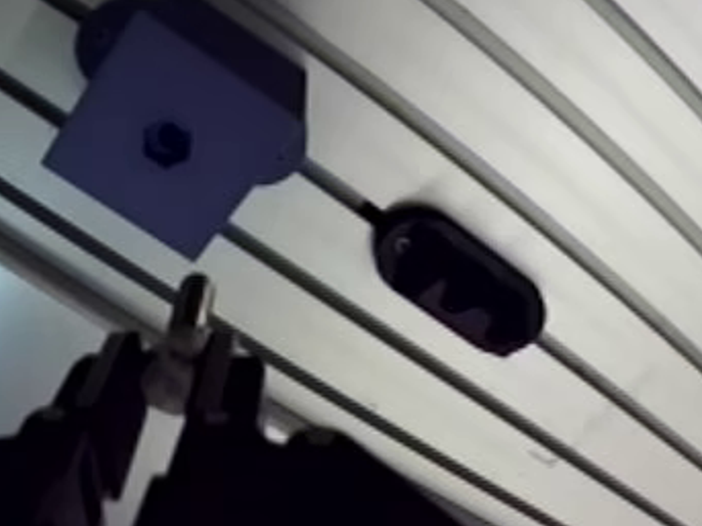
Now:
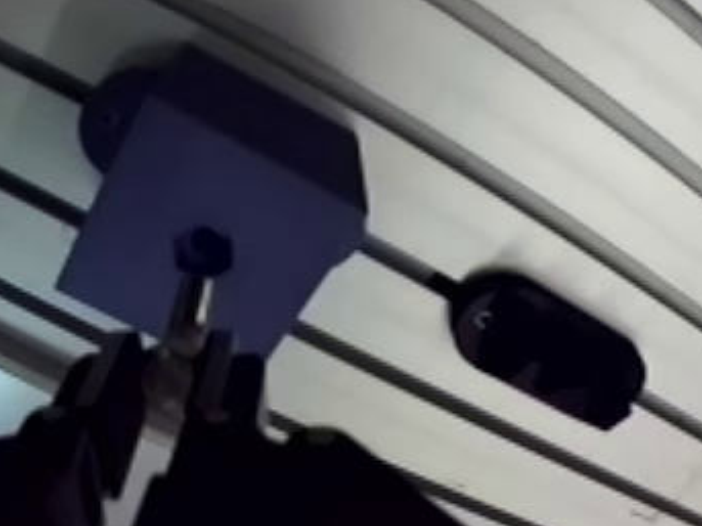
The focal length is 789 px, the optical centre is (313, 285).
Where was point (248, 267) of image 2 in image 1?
[200, 162]
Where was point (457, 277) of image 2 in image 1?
[383, 206]
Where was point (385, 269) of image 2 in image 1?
[320, 191]
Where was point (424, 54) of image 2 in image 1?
[372, 11]
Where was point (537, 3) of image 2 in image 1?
out of view
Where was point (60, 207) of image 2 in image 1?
[48, 110]
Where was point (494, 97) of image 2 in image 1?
[428, 53]
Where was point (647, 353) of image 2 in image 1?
[549, 297]
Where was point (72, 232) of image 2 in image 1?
[55, 131]
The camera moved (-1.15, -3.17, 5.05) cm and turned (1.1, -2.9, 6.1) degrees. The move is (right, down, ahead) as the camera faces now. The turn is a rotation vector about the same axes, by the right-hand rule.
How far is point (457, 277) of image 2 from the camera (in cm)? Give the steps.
In image 1: (383, 206)
Lens distortion: small
Corrected for the turn = (383, 206) rotated by (-1.1, 2.9, -6.1) degrees = (415, 212)
Parallax in y = 212 - 277 = -65 px
Pixels from centre = 212 - 285 = -73 px
Depth = (focal length × move down - pixels from centre × move ahead) / parallax = (789 × (-3.17) - (-73) × 5.05) / (-65) = (-2501.13 - (-368.65)) / (-65) = -2132.48 / (-65) = 32.8 cm
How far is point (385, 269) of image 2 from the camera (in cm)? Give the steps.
In image 1: (320, 191)
Lens distortion: small
Corrected for the turn = (320, 191) rotated by (-1.1, 2.9, -6.1) degrees = (351, 204)
Parallax in y = 204 - 269 = -65 px
Pixels from centre = 204 - 285 = -81 px
Depth = (focal length × move down - pixels from centre × move ahead) / parallax = (789 × (-3.17) - (-81) × 5.05) / (-65) = (-2501.13 - (-409.05)) / (-65) = -2092.08 / (-65) = 32.2 cm
